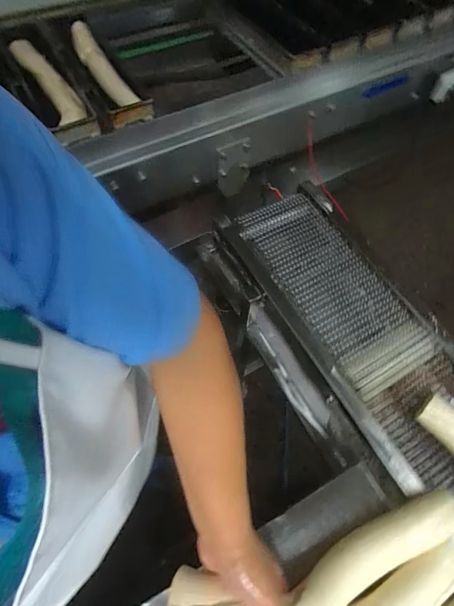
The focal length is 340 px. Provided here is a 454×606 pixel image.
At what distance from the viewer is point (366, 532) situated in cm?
41.1

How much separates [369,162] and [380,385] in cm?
120.8

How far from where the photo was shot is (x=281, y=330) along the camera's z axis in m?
0.710

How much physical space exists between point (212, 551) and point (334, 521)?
0.183 m

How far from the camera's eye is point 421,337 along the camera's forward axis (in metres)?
0.550

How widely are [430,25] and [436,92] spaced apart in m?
0.157

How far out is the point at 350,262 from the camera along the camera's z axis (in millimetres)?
614

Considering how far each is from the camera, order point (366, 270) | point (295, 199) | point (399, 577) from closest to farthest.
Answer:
point (399, 577)
point (366, 270)
point (295, 199)

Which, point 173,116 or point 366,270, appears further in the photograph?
point 173,116

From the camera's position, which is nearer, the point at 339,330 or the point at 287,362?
the point at 339,330

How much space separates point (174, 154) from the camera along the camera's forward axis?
2.455 feet

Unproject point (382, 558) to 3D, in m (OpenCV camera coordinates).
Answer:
(0.178, 0.291, 0.393)

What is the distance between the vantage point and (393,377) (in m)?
0.524

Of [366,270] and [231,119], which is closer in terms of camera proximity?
[366,270]

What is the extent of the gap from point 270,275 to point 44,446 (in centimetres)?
47.0

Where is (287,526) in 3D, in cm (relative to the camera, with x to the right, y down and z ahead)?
(7.7, 28.1, 43.7)

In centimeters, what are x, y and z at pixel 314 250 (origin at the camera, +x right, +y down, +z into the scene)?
(16.2, -9.8, 63.1)

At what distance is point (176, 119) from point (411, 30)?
2.168ft

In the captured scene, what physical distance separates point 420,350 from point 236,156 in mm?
570

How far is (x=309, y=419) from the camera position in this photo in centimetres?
62.5

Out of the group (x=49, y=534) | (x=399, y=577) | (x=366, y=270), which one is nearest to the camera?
(x=49, y=534)

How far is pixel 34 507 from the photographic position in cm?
17.9

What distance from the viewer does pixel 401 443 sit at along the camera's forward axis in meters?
0.489
